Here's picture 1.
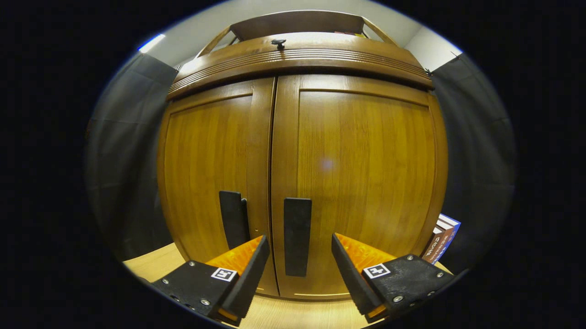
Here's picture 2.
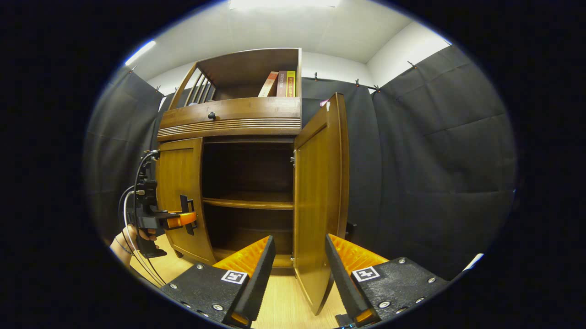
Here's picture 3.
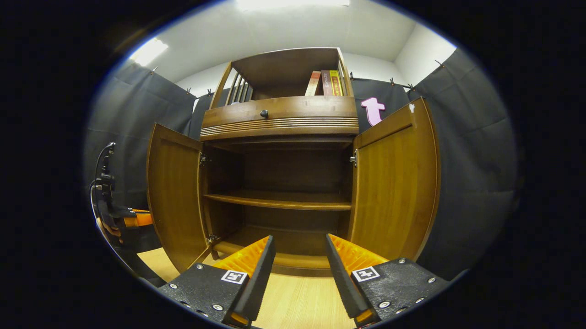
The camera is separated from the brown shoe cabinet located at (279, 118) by 43cm.
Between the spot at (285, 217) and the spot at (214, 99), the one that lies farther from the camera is the spot at (285, 217).
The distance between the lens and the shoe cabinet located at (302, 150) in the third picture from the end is 18cm.
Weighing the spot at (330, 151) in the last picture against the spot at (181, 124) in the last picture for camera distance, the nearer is the spot at (330, 151) in the last picture.
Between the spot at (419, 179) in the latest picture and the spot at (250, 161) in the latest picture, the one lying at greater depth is the spot at (250, 161) in the latest picture.
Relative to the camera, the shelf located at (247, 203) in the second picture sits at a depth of 43cm.
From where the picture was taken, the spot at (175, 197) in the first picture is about 22cm away.
